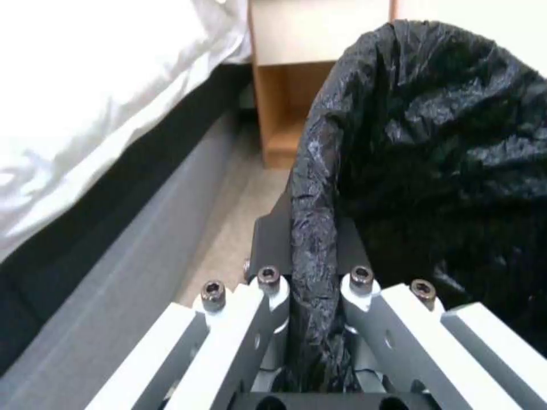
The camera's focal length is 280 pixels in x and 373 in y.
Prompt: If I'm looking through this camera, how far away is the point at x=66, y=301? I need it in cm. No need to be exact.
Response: 43 cm

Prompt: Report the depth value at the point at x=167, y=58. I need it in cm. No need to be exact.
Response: 52 cm

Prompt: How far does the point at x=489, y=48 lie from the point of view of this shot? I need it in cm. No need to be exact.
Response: 14 cm

